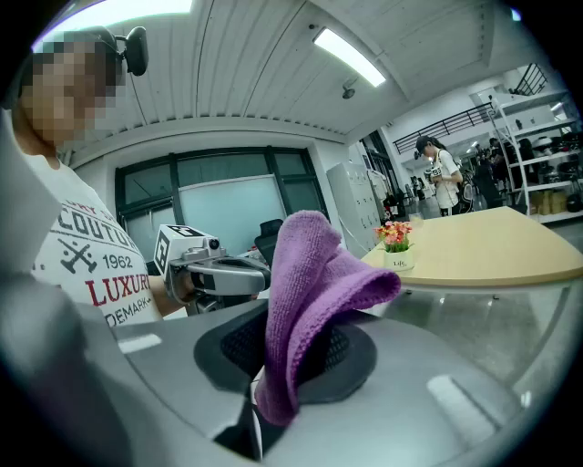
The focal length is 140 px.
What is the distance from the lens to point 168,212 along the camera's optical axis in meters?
1.752

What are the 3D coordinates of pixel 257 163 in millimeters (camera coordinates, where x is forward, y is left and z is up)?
(2613, 649, 1389)

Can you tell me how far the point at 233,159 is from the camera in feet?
7.813

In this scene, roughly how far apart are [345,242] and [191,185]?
3.128 m

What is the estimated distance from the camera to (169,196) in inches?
69.90

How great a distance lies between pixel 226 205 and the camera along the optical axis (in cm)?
219.3

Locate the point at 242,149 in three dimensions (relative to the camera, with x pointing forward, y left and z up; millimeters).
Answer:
(2414, 915, 1633)

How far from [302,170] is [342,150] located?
4.397 feet

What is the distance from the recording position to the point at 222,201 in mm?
2170

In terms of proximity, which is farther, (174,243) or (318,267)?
(174,243)

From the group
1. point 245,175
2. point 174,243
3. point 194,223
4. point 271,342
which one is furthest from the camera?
point 245,175

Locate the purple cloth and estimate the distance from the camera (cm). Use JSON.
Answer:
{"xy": [310, 291], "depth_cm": 8.2}

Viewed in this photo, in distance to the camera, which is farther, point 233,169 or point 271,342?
point 233,169

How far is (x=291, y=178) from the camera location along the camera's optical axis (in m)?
2.796

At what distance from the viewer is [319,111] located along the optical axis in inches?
87.96

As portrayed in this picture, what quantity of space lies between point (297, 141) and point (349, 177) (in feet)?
4.584

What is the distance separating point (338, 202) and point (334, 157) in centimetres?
129.5

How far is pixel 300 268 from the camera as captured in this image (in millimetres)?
82
